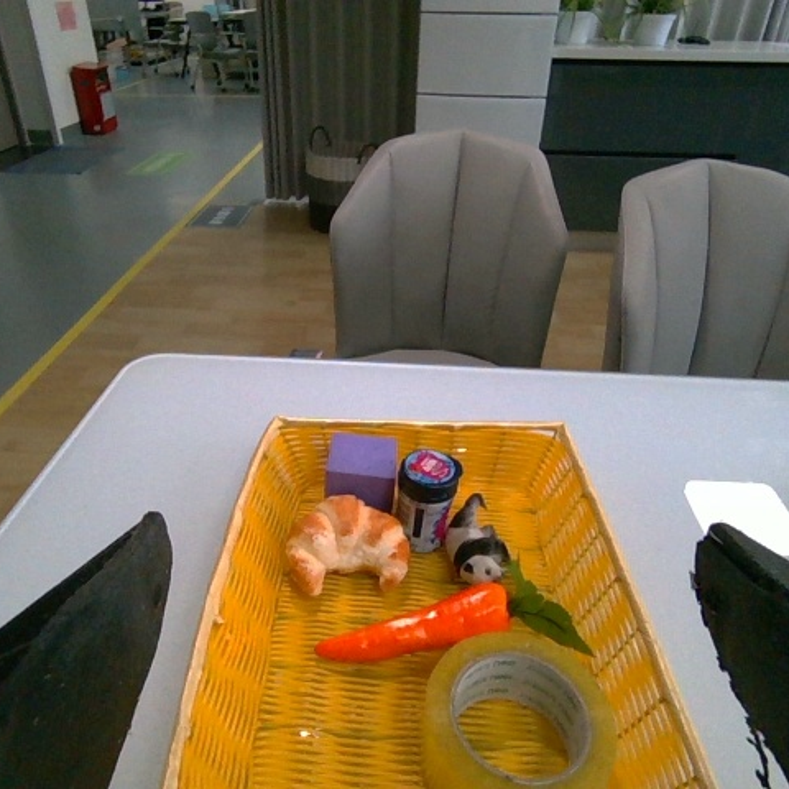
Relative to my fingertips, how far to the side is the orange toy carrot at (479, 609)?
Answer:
That's 69 mm right.
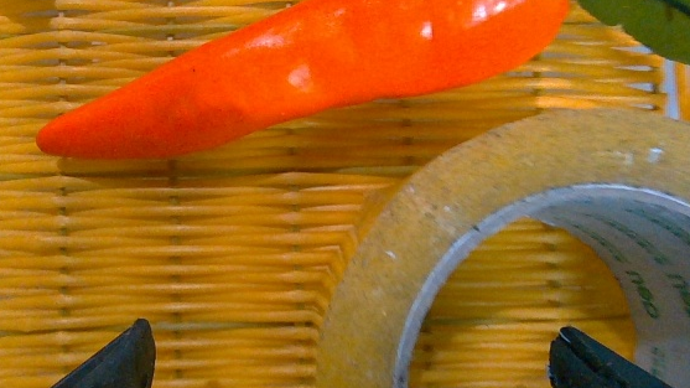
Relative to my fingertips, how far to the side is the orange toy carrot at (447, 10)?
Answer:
That's 24 mm right.
